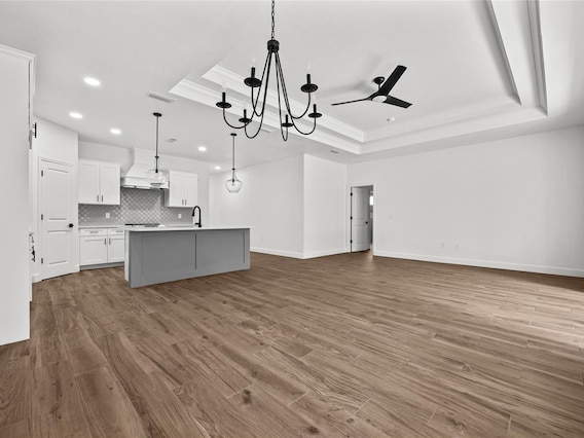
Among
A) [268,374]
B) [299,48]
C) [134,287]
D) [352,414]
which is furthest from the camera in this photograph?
[134,287]

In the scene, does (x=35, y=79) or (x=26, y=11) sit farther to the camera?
(x=35, y=79)

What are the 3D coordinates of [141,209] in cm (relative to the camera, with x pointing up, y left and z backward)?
(25, 380, -712)

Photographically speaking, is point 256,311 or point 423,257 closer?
point 256,311

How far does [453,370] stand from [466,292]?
8.09ft

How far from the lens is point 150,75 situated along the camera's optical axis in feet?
11.1

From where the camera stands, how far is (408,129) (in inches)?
232

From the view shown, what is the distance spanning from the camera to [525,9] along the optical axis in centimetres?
240

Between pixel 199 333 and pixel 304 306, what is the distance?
1.28m

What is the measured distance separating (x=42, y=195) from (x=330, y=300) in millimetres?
5242

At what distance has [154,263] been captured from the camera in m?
4.65

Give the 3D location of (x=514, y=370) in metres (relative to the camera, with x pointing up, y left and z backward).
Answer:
(-1.08, -1.59, -1.97)

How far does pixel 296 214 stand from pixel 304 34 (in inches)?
196

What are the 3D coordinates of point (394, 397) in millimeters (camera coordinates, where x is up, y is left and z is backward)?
(-1087, -624, -1692)

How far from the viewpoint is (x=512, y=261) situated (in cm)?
572

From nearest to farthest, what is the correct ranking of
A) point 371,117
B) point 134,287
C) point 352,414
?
point 352,414, point 134,287, point 371,117

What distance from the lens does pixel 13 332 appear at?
253 cm

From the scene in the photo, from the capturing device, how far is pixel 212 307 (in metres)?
3.38

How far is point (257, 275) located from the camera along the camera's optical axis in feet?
17.4

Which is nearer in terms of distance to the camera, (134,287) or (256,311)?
(256,311)

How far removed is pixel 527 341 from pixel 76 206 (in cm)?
726

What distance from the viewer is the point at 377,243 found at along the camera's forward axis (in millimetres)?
7882

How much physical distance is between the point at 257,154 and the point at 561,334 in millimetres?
6715
